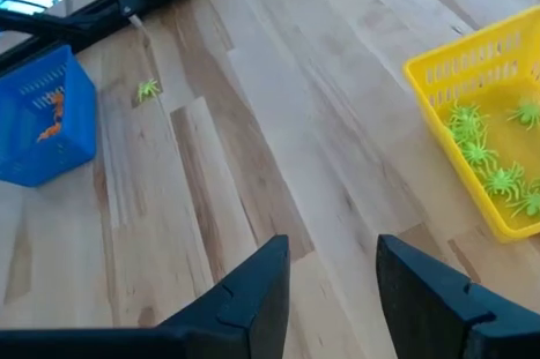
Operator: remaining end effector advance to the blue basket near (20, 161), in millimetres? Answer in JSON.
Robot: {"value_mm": 270}
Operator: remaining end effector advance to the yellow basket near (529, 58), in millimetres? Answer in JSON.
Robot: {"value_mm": 215}
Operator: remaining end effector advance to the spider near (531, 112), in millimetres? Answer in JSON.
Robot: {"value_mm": 196}
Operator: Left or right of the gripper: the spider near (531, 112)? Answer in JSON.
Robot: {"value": "right"}
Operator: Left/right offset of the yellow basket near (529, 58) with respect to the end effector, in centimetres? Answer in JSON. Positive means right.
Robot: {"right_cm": 17}
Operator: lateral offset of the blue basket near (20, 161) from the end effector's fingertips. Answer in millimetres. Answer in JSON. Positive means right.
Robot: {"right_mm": -304}
